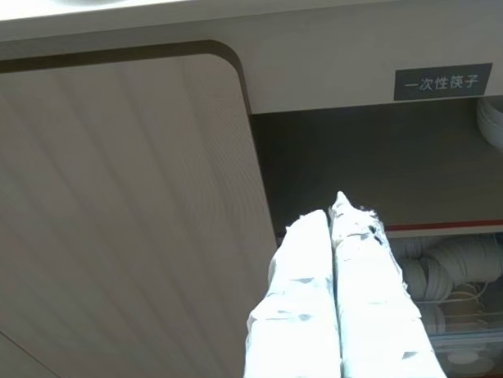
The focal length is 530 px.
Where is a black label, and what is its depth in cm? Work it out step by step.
Pixel: (442, 83)
Edge pixels: (394, 86), (489, 79)
Span in pixels = √((489 - 394)² + (86 - 79)²) = 95 px
Real span ≈ 6.7 cm
Distance from the camera = focal length × real span / span in pixels = 530 × 6.7 / 95 = 37.4 cm
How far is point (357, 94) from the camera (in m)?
0.391
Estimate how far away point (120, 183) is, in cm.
45.0
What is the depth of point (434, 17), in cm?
32.6
